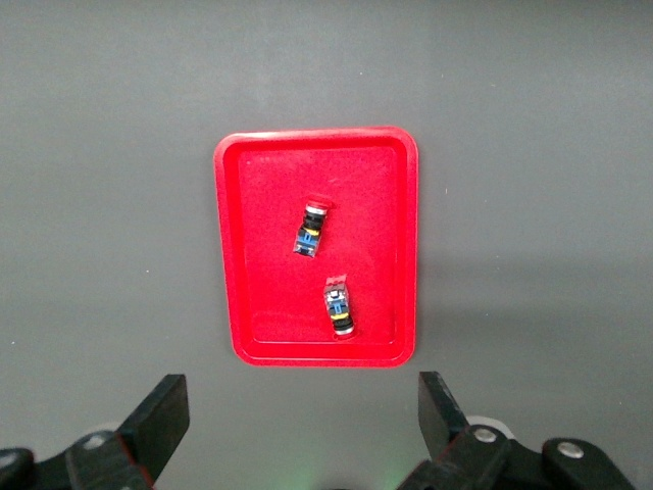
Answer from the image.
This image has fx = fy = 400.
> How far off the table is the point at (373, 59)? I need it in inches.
0.0 in
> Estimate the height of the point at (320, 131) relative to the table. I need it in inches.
0.6 in
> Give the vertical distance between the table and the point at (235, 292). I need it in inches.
0.7 in
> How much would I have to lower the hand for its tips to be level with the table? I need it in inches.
15.9 in
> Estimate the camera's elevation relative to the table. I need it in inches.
21.5 in
